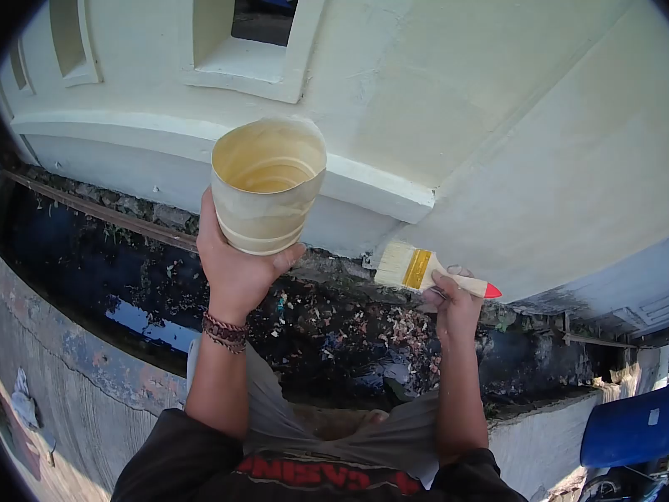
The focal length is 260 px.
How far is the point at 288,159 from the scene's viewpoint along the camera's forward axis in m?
0.230

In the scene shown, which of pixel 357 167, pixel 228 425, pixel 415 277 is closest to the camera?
pixel 228 425

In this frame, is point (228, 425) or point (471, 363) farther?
point (471, 363)

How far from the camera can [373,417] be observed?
63.3 centimetres

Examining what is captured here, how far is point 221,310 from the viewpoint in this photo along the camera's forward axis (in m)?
0.227

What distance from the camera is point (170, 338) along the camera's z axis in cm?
80.8

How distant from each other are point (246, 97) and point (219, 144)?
24.6cm

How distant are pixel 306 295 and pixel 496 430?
976 mm

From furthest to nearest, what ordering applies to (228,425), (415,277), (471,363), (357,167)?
(357,167)
(415,277)
(471,363)
(228,425)

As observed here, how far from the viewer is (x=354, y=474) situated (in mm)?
212

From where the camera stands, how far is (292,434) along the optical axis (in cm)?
34.7

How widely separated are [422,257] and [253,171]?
0.271m

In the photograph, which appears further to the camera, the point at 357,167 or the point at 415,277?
the point at 357,167

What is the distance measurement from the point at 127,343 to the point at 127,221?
36.7 centimetres

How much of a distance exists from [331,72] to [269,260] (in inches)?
10.08

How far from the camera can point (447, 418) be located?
295 mm

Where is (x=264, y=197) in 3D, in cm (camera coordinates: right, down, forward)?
(-4.5, -3.4, 15.7)

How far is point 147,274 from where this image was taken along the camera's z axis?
842 mm

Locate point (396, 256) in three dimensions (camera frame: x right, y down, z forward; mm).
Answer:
(96, 9, 393)

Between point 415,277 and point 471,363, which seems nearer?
point 471,363

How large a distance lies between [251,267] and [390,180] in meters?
0.314

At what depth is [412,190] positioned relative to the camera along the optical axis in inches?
17.66

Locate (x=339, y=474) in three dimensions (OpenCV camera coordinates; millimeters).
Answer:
(1, 242, 201)
